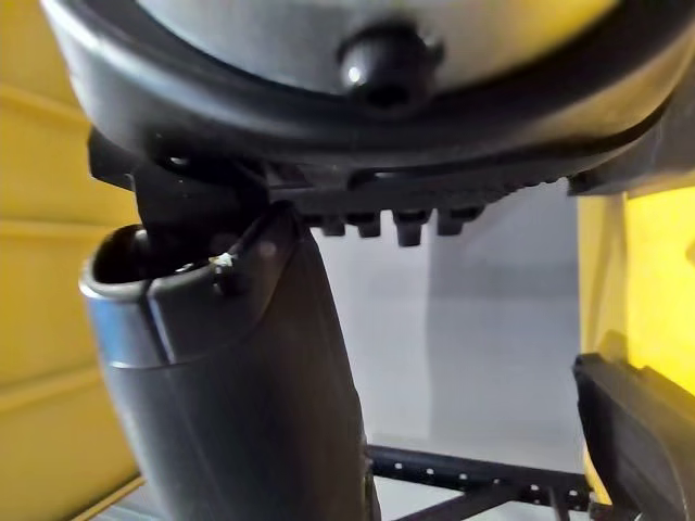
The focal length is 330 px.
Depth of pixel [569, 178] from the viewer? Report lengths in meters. 0.124 meters
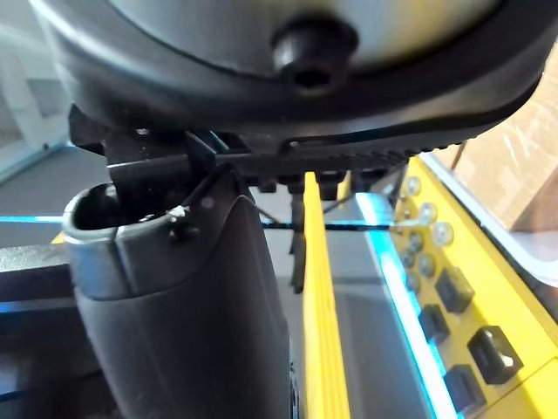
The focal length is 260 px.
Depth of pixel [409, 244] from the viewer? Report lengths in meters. 0.963 meters
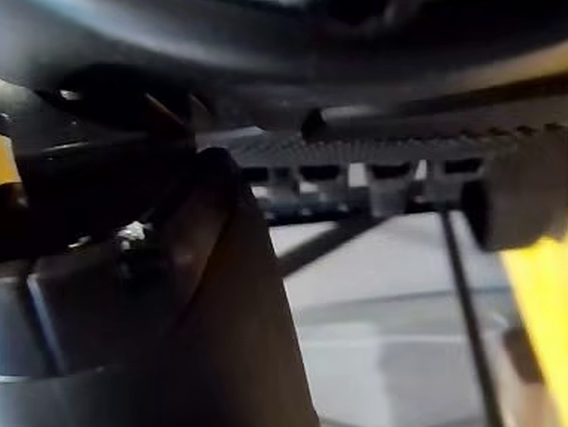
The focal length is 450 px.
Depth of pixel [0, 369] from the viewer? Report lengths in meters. 0.056 meters
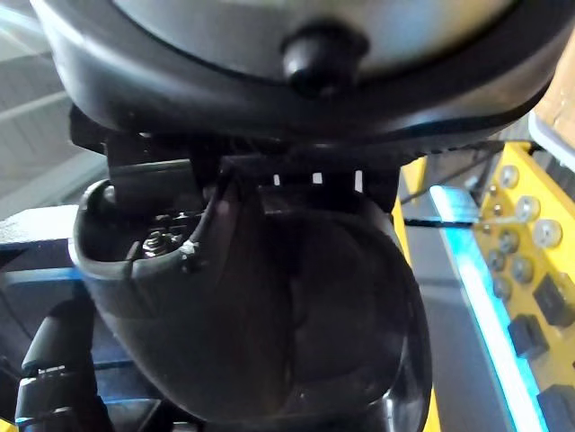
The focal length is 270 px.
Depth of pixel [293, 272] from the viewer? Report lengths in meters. 0.102 meters
